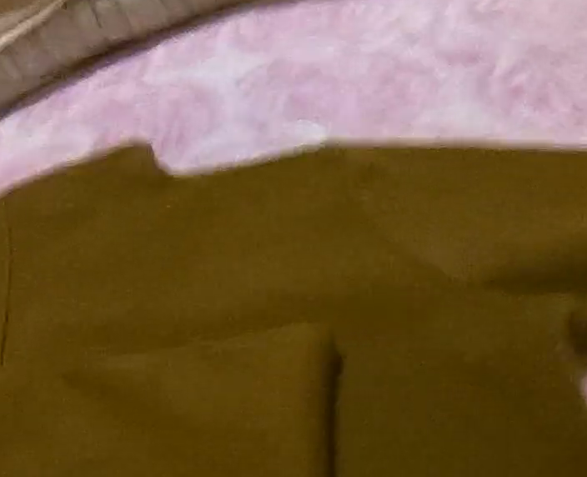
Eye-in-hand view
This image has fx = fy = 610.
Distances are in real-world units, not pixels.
The spot at pixel [551, 102] and the spot at pixel [233, 237] sit about 172 millimeters from each other.
The spot at pixel [472, 67] and the spot at pixel [98, 52] sit about 304 millimeters from each other.
The spot at pixel [428, 374] and the spot at pixel [29, 322] sit about 174 millimeters from each other.
The estimated depth of the spot at pixel [3, 144] from the camera is 417 millimeters.
The offset in depth of the spot at pixel [98, 52] relative to the spot at pixel [551, 102] is 192 millimeters.
Of the two, the spot at pixel [233, 237] and the spot at pixel [472, 67], the one nearest the camera is the spot at pixel [233, 237].
